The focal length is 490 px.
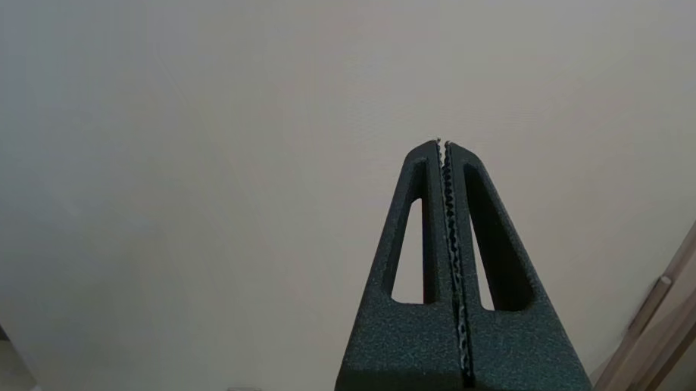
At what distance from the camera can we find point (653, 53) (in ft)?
1.423

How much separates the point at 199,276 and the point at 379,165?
0.958 feet

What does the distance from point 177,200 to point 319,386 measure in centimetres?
41.8

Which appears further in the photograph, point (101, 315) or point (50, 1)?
point (101, 315)

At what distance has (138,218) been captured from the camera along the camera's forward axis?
59.6 centimetres

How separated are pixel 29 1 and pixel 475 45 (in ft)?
1.296

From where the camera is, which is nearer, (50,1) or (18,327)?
(50,1)

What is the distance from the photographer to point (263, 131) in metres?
0.512

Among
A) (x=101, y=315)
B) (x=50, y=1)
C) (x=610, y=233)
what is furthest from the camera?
(x=101, y=315)

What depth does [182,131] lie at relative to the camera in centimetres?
51.8

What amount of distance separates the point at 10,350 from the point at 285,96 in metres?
0.735

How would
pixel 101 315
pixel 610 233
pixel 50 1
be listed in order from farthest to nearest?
pixel 101 315 → pixel 610 233 → pixel 50 1

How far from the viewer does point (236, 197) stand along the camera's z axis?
0.568 meters

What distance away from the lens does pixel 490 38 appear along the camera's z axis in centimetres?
43.6

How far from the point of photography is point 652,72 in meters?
0.445

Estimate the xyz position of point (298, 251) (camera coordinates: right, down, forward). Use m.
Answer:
(-0.061, 0.070, 0.619)

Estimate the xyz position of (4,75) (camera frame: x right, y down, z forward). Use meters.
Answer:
(-0.325, -0.115, 0.490)

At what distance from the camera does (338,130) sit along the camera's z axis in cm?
50.6

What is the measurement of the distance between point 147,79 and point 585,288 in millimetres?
597

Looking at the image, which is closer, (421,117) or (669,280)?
(421,117)

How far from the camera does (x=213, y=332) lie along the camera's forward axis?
72.8cm

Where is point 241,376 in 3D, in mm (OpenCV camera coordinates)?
(-168, 289, 801)

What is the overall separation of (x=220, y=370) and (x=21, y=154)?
42.9 centimetres
